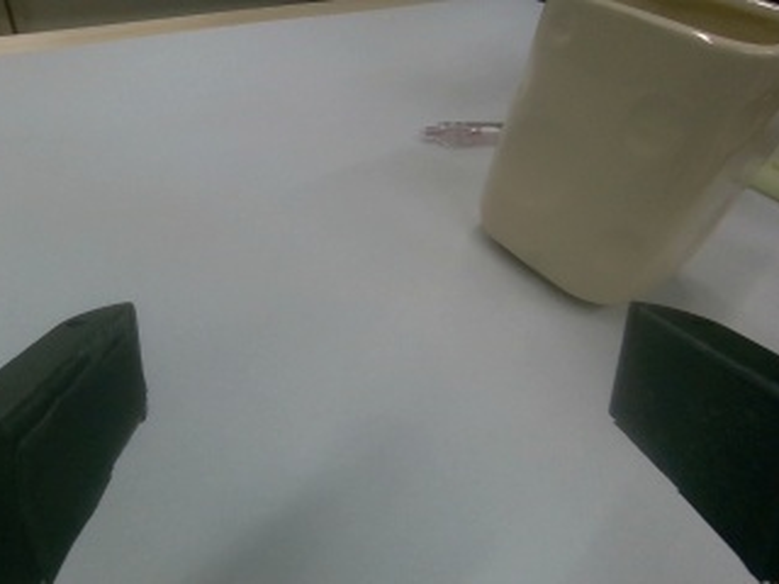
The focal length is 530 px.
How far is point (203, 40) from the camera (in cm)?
41.5
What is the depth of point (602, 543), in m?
0.152
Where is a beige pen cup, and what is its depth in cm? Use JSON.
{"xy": [668, 86], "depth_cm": 16.3}
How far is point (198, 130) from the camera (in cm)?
30.6
